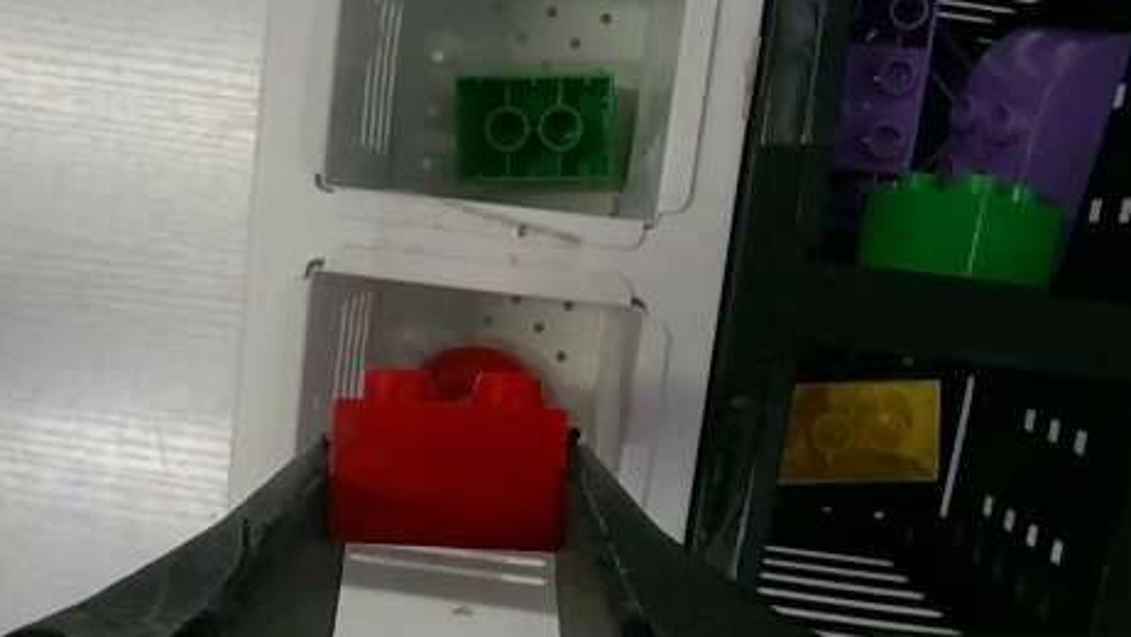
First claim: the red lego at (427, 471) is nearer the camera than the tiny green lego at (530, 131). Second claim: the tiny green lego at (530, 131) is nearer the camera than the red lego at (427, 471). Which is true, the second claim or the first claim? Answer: the first claim
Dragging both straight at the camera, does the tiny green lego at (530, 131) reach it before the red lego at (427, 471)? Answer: no
